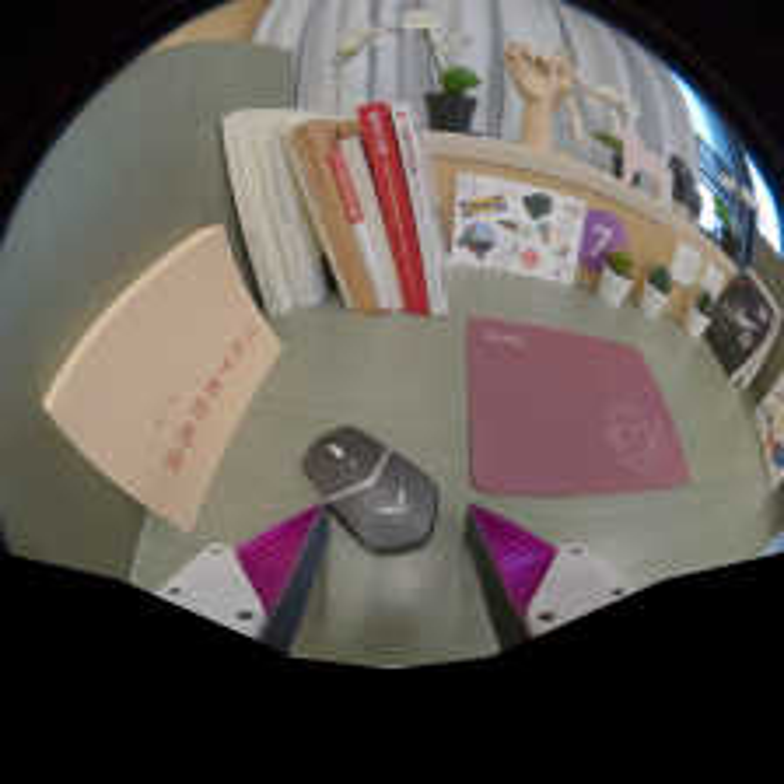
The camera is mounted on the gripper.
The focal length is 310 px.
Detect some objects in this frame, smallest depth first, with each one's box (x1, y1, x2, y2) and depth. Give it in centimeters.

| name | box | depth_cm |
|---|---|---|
| beige book | [42, 228, 280, 532] | 17.2 |
| black computer mouse | [301, 427, 438, 553] | 18.0 |
| beige book | [287, 119, 378, 312] | 20.4 |
| white book | [340, 136, 402, 312] | 21.8 |
| white book | [392, 102, 452, 315] | 22.9 |
| red mouse pad | [469, 318, 690, 497] | 25.6 |
| red book | [357, 102, 430, 315] | 28.7 |
| white book | [256, 108, 329, 308] | 30.1 |
| white book | [220, 108, 294, 315] | 30.4 |
| purple round sticker | [578, 210, 626, 273] | 36.2 |
| small potted succulent | [598, 248, 634, 308] | 36.5 |

